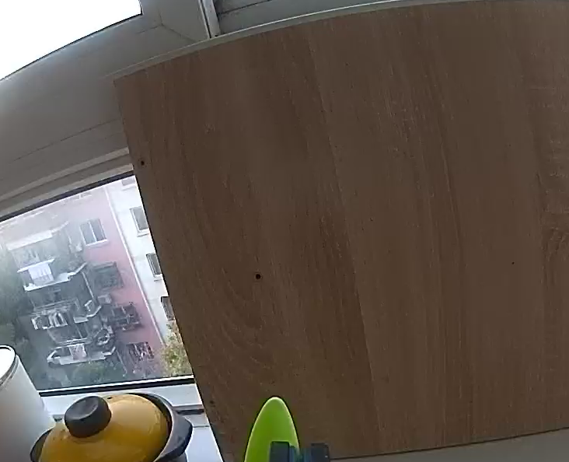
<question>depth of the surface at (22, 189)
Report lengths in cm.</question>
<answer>48 cm</answer>
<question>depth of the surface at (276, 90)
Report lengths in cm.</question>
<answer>38 cm</answer>
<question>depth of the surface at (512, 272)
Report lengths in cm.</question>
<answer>38 cm</answer>
